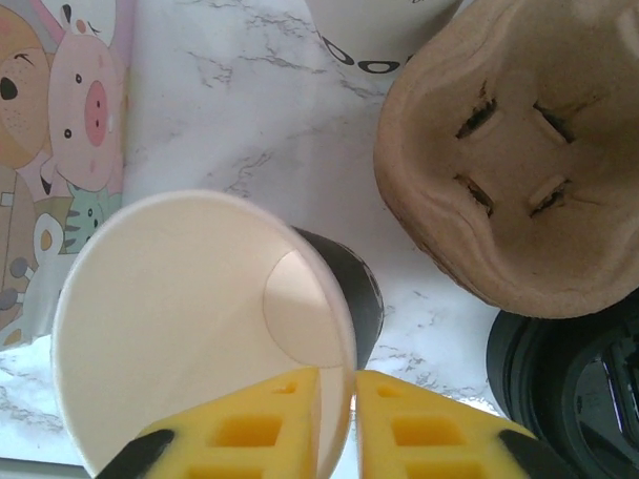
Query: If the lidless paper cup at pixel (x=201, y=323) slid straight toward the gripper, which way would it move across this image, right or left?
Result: right
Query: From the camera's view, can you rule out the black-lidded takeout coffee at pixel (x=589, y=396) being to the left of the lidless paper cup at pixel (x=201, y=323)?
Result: yes
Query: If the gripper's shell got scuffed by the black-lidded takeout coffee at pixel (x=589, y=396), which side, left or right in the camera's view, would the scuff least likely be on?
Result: left
